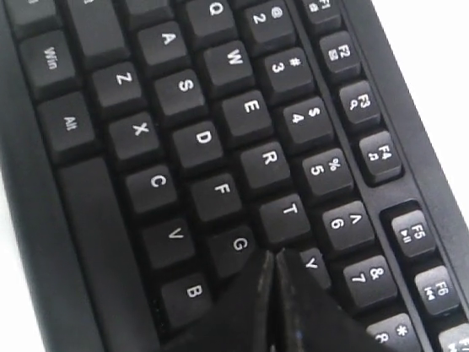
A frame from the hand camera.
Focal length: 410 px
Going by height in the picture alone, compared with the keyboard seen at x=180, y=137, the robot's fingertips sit lower.
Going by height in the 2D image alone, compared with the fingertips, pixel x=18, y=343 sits lower.
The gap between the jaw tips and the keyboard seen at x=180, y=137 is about 62 millimetres.
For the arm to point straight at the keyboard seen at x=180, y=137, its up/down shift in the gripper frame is 40 millimetres up.
